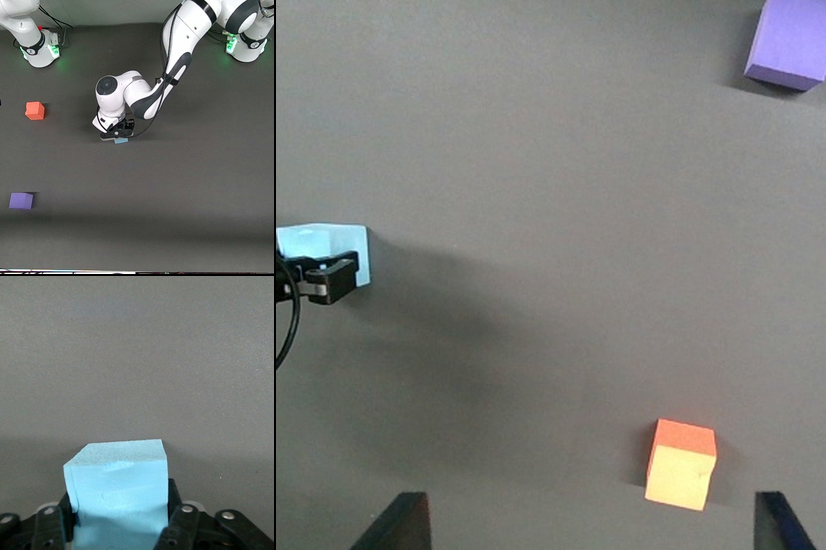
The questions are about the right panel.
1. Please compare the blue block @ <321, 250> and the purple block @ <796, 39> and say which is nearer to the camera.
the purple block
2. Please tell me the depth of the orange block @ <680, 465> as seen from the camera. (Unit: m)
0.543 meters
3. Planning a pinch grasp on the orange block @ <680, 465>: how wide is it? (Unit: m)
0.061 meters
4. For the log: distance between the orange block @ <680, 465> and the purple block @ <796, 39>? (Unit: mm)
392 millimeters
